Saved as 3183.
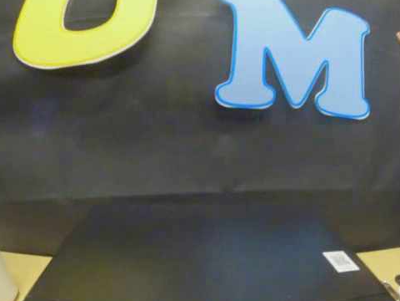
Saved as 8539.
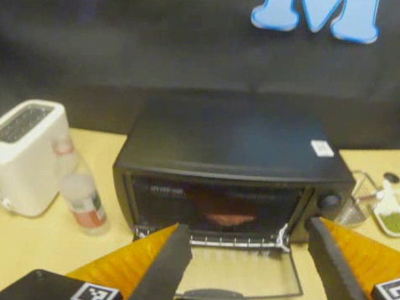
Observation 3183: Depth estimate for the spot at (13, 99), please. 444 millimetres.
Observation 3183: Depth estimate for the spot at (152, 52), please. 468 millimetres.
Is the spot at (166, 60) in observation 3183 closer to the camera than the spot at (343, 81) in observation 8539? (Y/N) Y.
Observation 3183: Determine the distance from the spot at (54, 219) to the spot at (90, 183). 137 millimetres.
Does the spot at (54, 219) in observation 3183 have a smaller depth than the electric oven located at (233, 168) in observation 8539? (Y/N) N.
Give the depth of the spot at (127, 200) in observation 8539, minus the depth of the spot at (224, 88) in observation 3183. -83 millimetres.
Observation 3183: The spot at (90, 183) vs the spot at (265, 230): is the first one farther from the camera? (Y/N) Y.
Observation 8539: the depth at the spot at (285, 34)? 561 millimetres.
